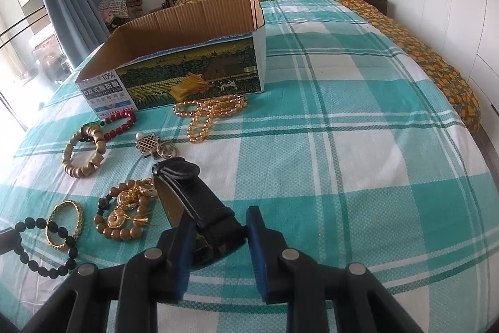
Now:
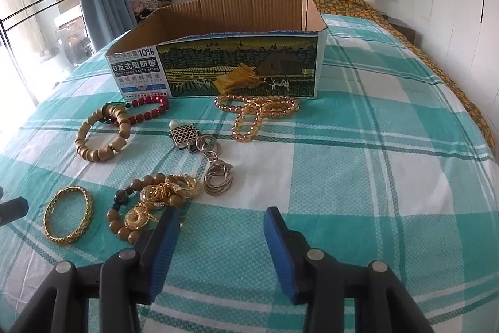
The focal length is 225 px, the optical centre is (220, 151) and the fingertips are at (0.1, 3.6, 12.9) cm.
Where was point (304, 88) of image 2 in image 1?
[250, 84]
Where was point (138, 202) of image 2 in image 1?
[116, 206]
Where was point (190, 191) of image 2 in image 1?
[153, 192]
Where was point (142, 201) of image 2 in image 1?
[118, 205]
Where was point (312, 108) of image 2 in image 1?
[260, 101]
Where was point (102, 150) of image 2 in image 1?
[85, 167]
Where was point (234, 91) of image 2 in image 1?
[189, 97]
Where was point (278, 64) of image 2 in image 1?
[221, 68]
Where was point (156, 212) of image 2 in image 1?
[131, 212]
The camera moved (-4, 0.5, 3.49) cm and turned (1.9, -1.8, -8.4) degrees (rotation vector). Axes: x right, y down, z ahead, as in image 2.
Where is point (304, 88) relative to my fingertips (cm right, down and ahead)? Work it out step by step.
In image 1: (250, 84)
Lens distortion: too large to triangulate
Depth ≈ 24.5 cm
Right of the camera ≈ 10.0 cm
Down from the camera ≈ -7.5 cm
From the fingertips = (right, down, depth) − fingertips = (10.0, -7.5, 24.5) − (0.1, 3.6, 12.9) = (9.9, -11.1, 11.6) cm
If I closed now, would that point be between the fingertips? no
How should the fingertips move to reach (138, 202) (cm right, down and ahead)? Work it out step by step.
In image 1: (116, 206)
Lens distortion: too large to triangulate
Depth ≈ 17.8 cm
Right of the camera ≈ -6.9 cm
Down from the camera ≈ 4.3 cm
From the fingertips = (right, down, depth) − fingertips = (-6.9, 4.3, 17.8) − (0.1, 3.6, 12.9) = (-7.0, 0.7, 4.9) cm
If I closed now, would that point be between the fingertips? no
